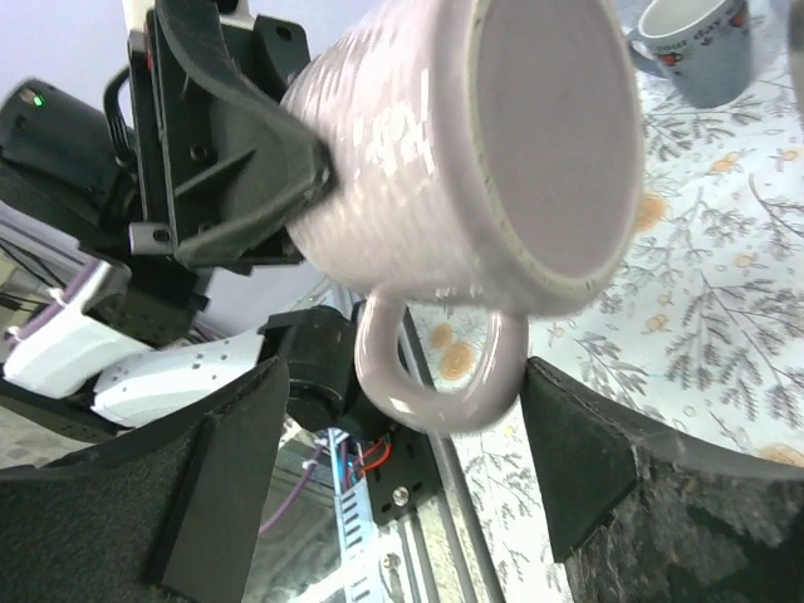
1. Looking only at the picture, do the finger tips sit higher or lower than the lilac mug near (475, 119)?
In the picture, the finger tips appear lower than the lilac mug near (475, 119).
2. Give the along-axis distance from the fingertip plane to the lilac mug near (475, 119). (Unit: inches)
0.3 inches from the fingertips.
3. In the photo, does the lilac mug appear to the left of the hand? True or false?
false
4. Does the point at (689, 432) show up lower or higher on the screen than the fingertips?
In the picture, the point at (689, 432) appears lower than the fingertips.
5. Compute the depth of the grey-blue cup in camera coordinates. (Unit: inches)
13.8 inches, roughly.
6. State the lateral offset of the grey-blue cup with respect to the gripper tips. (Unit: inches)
8.2 inches to the right to line up with the grey-blue cup.
